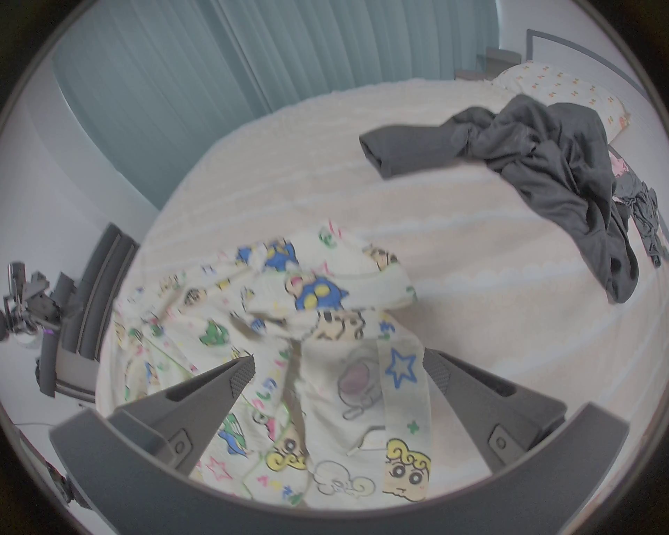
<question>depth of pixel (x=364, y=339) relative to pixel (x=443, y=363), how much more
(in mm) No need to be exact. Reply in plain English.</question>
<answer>Along the viewing axis, pixel (x=364, y=339) lies beyond pixel (x=443, y=363) by 50 mm.</answer>
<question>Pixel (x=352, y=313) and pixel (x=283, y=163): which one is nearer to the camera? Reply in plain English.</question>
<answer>Of the two, pixel (x=352, y=313) and pixel (x=283, y=163), the one nearest the camera is pixel (x=352, y=313).</answer>
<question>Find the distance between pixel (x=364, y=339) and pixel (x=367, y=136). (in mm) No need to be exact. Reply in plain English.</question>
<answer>The Euclidean distance from pixel (x=364, y=339) to pixel (x=367, y=136) measures 301 mm.</answer>
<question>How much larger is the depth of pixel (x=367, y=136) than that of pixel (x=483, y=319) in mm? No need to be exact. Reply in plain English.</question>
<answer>From the camera, pixel (x=367, y=136) is more distant than pixel (x=483, y=319) by 135 mm.</answer>
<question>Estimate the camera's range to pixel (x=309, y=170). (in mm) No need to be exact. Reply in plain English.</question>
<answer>From the lens, pixel (x=309, y=170) is about 297 mm away.</answer>
